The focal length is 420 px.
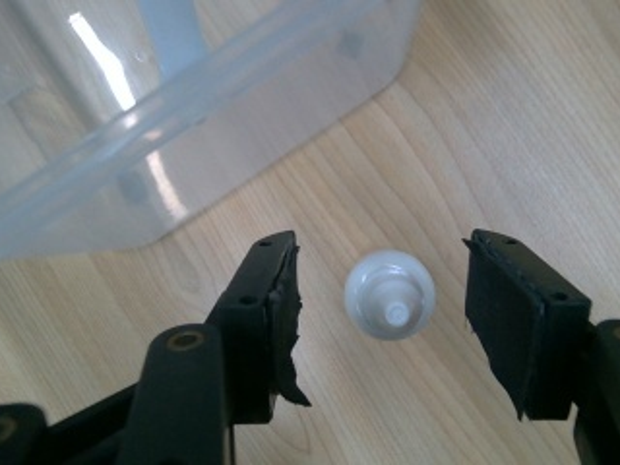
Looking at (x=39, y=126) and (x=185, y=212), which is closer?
(x=185, y=212)

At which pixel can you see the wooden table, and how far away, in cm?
(558, 126), 17.8 cm

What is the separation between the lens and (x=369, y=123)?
0.19 meters

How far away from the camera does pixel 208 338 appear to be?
0.228 feet

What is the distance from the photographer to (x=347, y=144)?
0.19m

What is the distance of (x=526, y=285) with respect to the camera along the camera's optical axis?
0.07m

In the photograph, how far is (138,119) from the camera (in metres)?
0.09

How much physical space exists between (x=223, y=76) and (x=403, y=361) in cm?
14.5

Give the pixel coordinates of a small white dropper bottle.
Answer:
(390, 297)

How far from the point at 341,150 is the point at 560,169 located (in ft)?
0.32

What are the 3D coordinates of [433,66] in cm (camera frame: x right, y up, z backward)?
(5.6, 7.5, -18.5)

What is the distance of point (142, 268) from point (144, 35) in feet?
0.35

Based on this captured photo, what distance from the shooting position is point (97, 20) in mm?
205

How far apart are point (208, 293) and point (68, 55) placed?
5.10 inches

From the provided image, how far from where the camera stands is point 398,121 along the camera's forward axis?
0.19 m

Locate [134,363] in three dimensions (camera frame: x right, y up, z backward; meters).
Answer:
(-0.081, -0.061, -0.202)

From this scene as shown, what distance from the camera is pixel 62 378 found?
20.6cm

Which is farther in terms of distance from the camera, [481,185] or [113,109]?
[113,109]

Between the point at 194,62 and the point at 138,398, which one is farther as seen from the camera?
the point at 194,62
